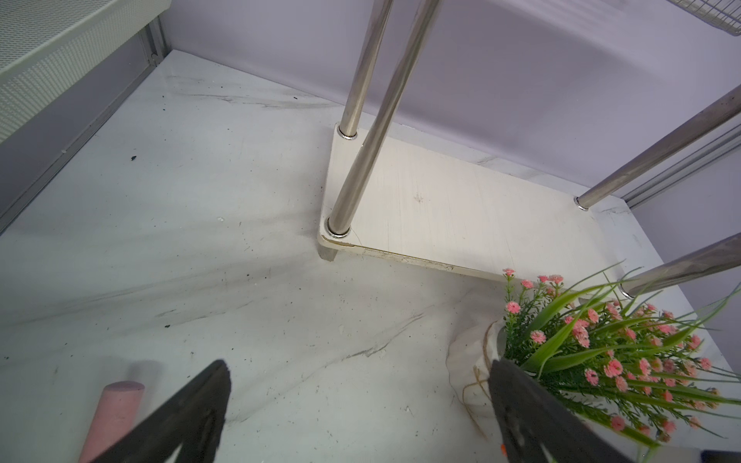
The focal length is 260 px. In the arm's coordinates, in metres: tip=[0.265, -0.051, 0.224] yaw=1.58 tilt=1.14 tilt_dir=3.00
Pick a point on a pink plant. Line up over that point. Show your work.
Pink plant: at (538, 336)
Going straight down, the gripper lands at: (297, 414)
Gap right in the image: about 0.171 m
Gap up in the image: about 0.045 m
Image right, in the arm's axes = (cos(yaw), sin(yaw)) = (cos(1.58), sin(1.58)) = (-0.009, 1.000)
Image up, in the arm's axes = (-sin(yaw), cos(yaw)) = (-1.000, -0.009)
Move = gap right * image right + gap up * image up = 0.171 * (-0.009, 1.000) + 0.045 * (-1.000, -0.009) = (-0.047, 0.171) m
New position = tip + move = (0.265, -0.051) + (-0.047, 0.171) = (0.218, 0.120) m
Distance to move = sqrt((-0.047)^2 + 0.171^2) = 0.177 m
Lined up before the move (within 0.02 m)? 0.177 >= 0.02, so no
